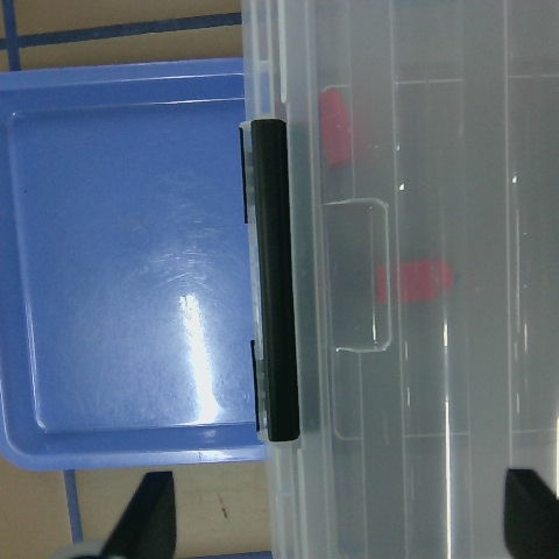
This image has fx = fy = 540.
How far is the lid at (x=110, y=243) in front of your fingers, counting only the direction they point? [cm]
Approximately 31.5 centimetres
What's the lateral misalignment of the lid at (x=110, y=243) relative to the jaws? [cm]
Left by 17.8 centimetres
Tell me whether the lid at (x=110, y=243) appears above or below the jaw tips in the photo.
Above
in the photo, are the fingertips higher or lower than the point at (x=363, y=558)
Higher
